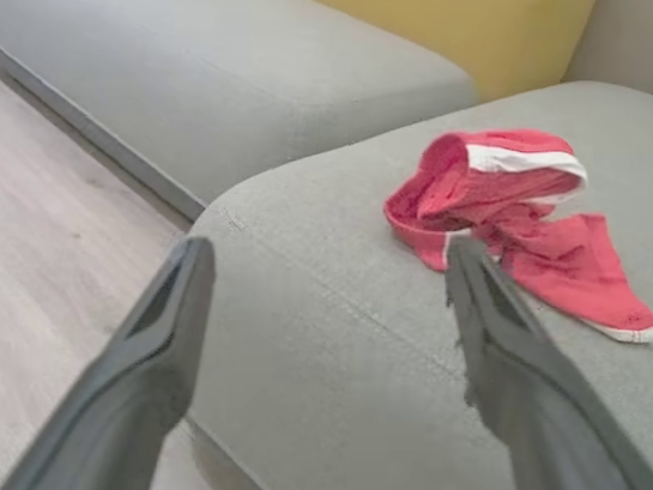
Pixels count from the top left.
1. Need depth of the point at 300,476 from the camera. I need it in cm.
52.0 cm
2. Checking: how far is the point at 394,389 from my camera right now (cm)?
43.4 cm
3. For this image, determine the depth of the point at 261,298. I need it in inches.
20.1 in
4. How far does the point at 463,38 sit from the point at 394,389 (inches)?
37.4 in
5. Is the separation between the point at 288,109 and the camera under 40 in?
Yes
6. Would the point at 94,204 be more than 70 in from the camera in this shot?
No
